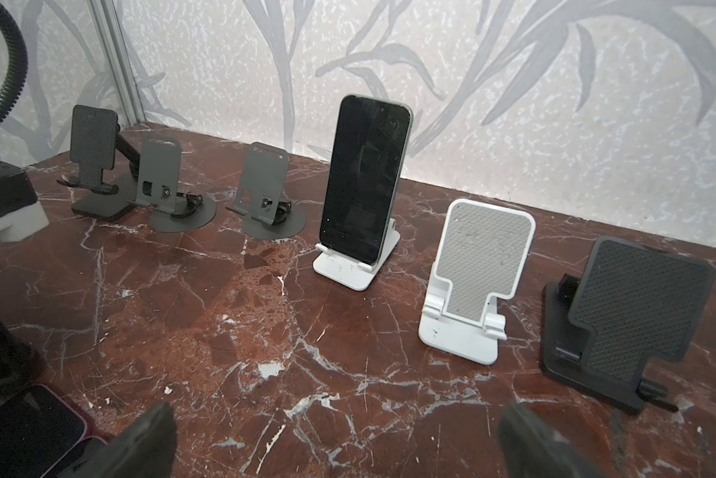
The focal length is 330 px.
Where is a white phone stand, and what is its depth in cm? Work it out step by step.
Location: (488, 233)
Edge pixels: (456, 354), (494, 205)
Span in the image = sqrt((494 - 456)^2 + (354 - 205)^2) = 154 px
Real span ≈ 12.2 cm
Depth = focal length * real span / span in the image = 330 * 12.2 / 154 = 26.1 cm
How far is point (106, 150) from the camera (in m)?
0.40
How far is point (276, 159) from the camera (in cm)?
37.3
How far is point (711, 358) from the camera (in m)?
0.29
